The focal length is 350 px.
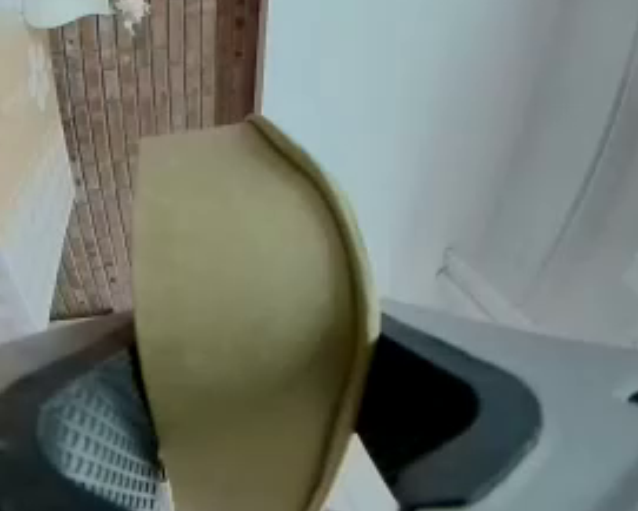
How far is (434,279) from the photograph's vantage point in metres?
2.596

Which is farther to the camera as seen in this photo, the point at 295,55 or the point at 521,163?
the point at 521,163

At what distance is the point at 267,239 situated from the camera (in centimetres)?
8.7

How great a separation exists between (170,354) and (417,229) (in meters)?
2.109

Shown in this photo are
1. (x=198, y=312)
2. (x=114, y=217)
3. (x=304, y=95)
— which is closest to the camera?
(x=198, y=312)

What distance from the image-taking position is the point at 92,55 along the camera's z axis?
0.884 meters

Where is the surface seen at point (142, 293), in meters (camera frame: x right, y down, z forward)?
(-0.041, 0.011, 0.080)

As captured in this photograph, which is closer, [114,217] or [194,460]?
[194,460]

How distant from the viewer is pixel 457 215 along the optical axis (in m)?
2.211

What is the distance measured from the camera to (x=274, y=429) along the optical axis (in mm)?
101

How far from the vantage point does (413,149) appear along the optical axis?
1654mm

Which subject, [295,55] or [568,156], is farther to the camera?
[568,156]

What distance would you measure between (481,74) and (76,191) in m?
1.914

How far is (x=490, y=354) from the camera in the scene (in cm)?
8.2

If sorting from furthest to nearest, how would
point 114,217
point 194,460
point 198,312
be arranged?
point 114,217 > point 194,460 > point 198,312

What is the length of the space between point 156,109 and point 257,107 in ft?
1.248

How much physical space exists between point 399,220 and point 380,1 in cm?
114.9

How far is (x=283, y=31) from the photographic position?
3.301ft

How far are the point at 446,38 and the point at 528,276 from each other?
163.7cm

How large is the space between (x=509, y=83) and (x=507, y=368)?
6.858 ft

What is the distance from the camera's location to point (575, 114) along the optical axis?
1732 mm

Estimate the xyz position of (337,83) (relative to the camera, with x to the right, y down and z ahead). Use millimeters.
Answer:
(89, -632, 1235)

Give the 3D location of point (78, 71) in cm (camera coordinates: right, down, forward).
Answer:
(-80.0, -57.1, 89.8)
